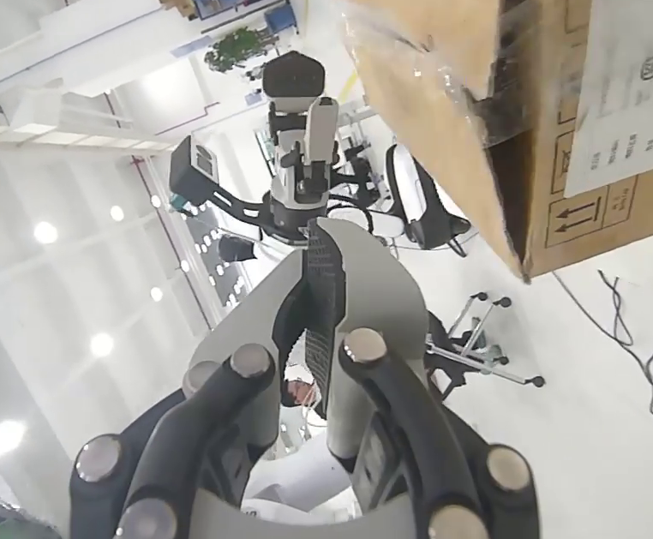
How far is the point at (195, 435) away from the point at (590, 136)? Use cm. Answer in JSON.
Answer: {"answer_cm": 19.7}
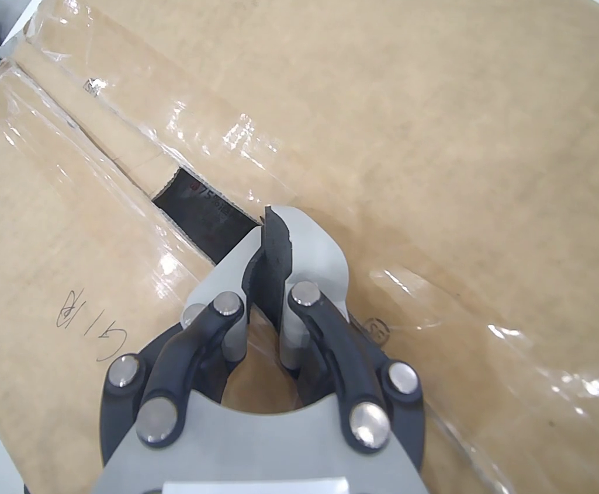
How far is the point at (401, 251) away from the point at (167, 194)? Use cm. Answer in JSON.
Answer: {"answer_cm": 12.6}
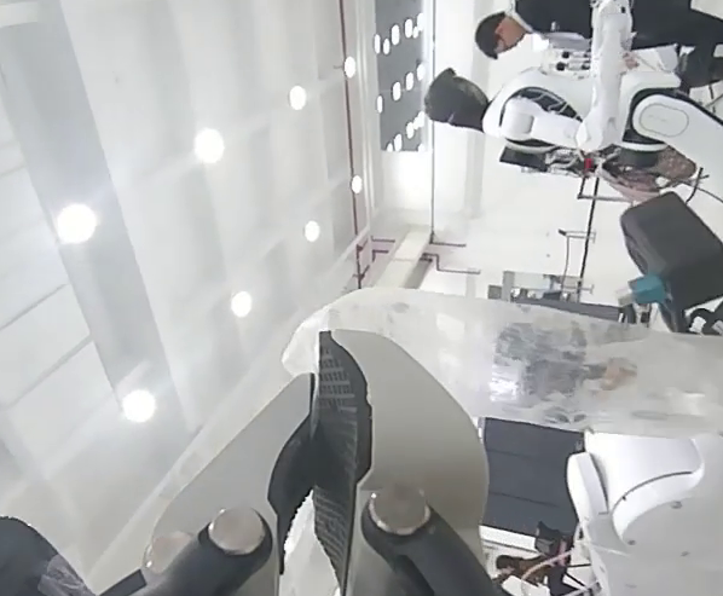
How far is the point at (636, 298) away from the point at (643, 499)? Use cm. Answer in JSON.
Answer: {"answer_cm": 14.9}
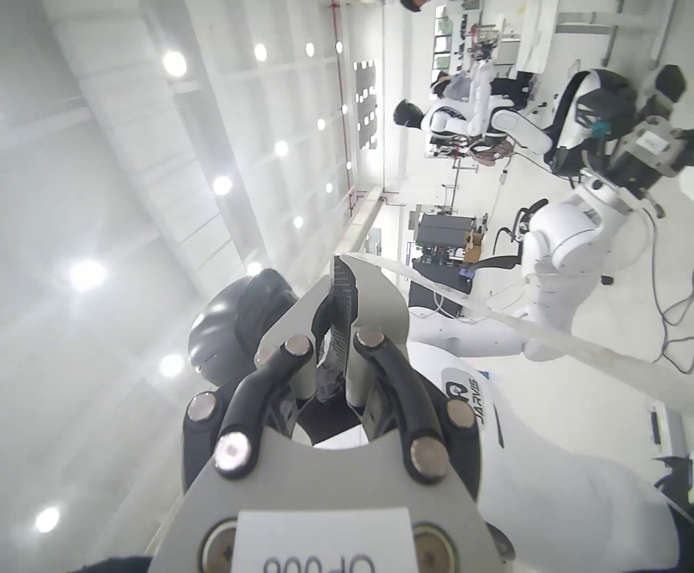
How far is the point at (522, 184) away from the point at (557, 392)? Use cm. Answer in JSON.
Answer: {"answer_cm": 264.6}
